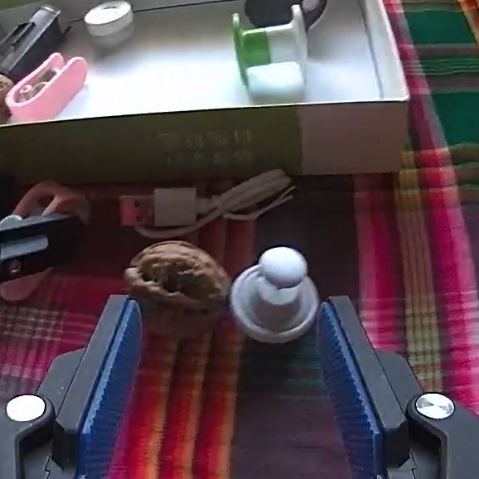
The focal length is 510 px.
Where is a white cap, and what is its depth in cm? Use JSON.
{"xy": [276, 304], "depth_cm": 13.9}
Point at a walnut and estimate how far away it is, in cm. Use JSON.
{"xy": [179, 285], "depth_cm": 14.3}
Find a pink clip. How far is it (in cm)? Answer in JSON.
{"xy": [50, 87], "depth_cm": 23.3}
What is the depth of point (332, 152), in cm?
17.9
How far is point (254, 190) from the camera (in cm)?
17.9
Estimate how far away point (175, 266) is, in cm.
14.3
